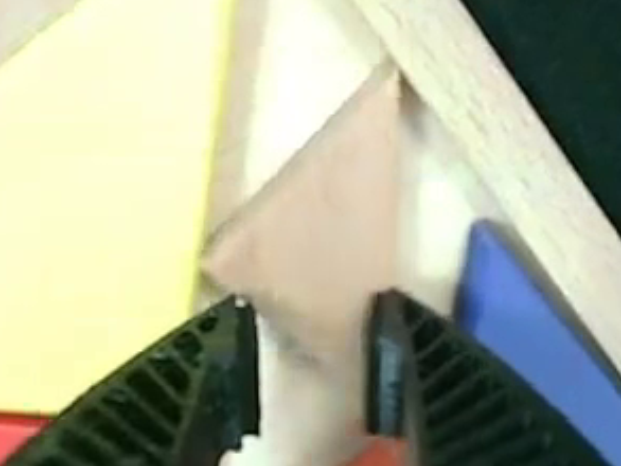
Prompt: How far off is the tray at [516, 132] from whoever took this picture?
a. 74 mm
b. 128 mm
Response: b.

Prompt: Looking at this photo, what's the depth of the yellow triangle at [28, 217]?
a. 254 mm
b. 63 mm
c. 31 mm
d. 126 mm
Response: d.

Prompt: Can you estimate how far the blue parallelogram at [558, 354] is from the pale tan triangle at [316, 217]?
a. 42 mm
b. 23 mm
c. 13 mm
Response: a.

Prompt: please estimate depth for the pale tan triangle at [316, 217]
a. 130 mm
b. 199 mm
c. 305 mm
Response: a.

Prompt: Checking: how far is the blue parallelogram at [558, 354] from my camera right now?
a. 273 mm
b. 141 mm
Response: b.

